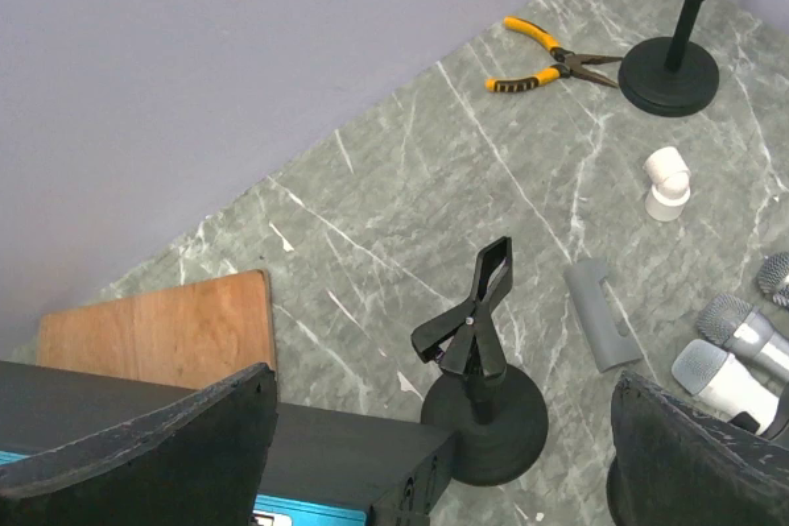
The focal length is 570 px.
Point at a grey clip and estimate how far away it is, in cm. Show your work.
Pixel: (614, 347)
Opposite edges: (580, 262), (620, 362)
Apparent span = sqrt((620 - 580)^2 + (362 - 262)^2) = 108 px
Actual span: about 10.2 cm
Distance from the camera = focal length * actual span / apparent span = 570 * 10.2 / 108 = 53.8 cm
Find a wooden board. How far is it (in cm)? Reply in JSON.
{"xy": [178, 335], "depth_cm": 53.5}
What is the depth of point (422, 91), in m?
0.658
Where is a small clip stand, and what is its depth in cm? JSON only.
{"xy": [486, 401], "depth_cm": 44.4}
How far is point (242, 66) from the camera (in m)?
0.517
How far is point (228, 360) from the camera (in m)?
0.522
